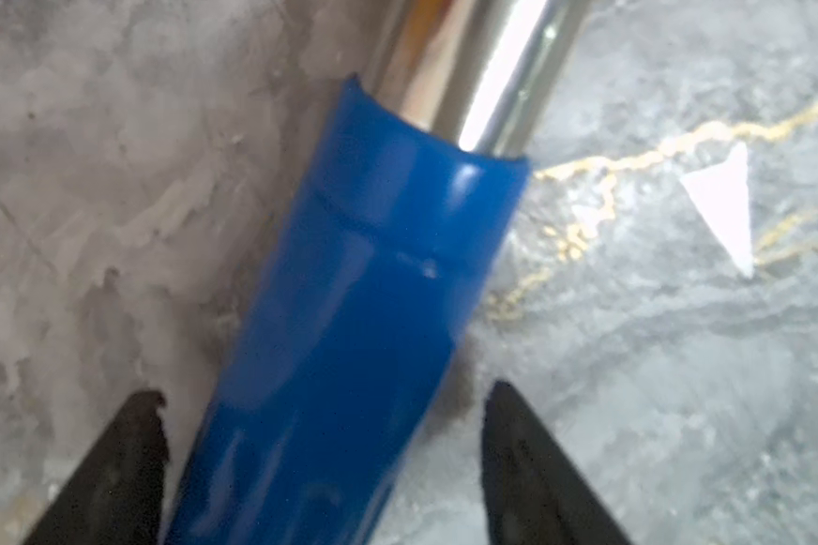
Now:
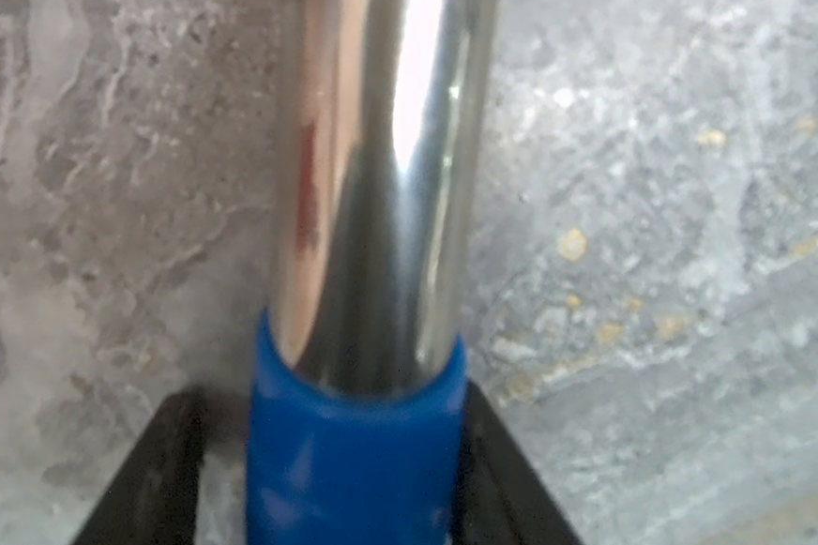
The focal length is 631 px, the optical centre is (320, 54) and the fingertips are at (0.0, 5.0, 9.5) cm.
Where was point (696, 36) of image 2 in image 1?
out of view
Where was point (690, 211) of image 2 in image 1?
[813, 528]
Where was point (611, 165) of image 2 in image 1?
[746, 490]
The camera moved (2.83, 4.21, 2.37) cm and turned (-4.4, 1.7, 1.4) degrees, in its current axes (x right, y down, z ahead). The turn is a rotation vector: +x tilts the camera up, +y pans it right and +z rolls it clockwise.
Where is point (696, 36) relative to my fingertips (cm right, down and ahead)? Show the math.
Match in image 1: out of view, so can't triangulate
Depth by eye: about 8.0 cm
Right of the camera = (x - centre x) * depth / focal length = (696 - 320) * 8.0 / 631 = 4.8 cm
Down from the camera = (y - centre y) * depth / focal length = (36 - 54) * 8.0 / 631 = -0.2 cm
From the fingertips = (right, down, depth) - fingertips = (4.8, -0.2, 8.0) - (0.0, 5.0, 9.5) = (4.8, -5.2, -1.5) cm
Between the fingers? no
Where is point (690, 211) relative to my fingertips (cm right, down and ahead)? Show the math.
Match in image 1: (813, 528)
Lens distortion: small, but non-square pixels can throw off triangulation
Depth by eye: about 8.6 cm
Right of the camera: about 5.1 cm
Down from the camera: about 2.0 cm
From the fingertips = (right, down, depth) - fingertips = (5.1, 2.0, 8.6) - (0.0, 5.0, 9.5) = (5.1, -3.0, -0.9) cm
Between the fingers? no
